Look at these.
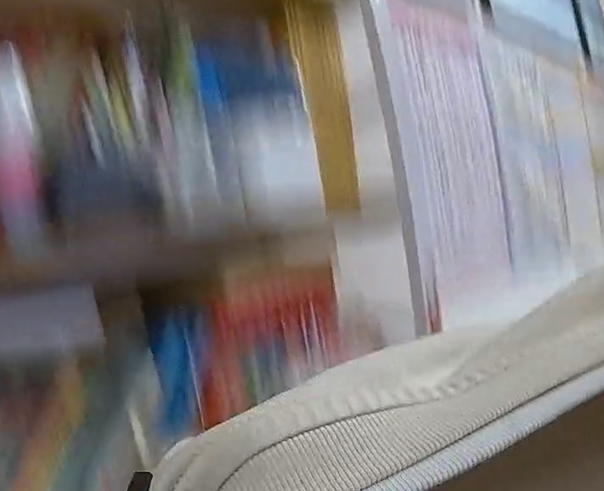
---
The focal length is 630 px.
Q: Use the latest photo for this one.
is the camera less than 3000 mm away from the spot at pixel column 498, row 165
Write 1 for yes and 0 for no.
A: 1
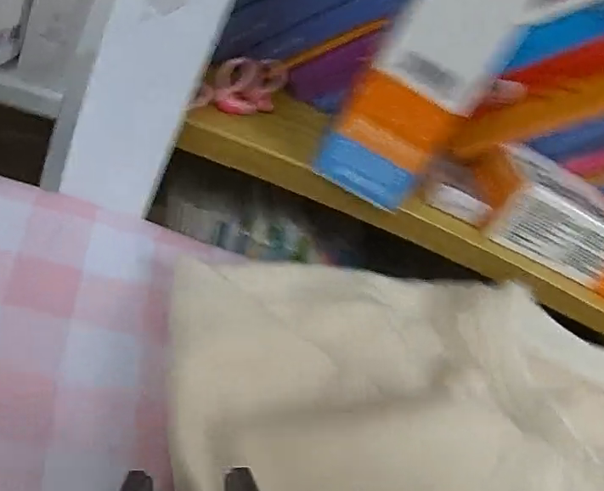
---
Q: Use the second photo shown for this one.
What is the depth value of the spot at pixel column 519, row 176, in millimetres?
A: roughly 308 mm
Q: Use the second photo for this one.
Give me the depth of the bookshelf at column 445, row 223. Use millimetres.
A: roughly 308 mm
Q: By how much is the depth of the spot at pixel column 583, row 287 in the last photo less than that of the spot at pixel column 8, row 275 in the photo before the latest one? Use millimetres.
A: 75 mm
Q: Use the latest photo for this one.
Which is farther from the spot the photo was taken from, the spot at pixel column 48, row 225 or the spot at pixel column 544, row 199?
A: the spot at pixel column 544, row 199
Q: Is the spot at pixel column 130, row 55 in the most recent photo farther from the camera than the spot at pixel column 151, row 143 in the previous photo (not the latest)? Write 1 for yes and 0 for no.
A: 0
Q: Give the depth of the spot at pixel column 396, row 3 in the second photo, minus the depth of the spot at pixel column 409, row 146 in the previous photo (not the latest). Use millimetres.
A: -511 mm
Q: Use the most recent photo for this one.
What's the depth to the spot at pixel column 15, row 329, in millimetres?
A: roughly 193 mm
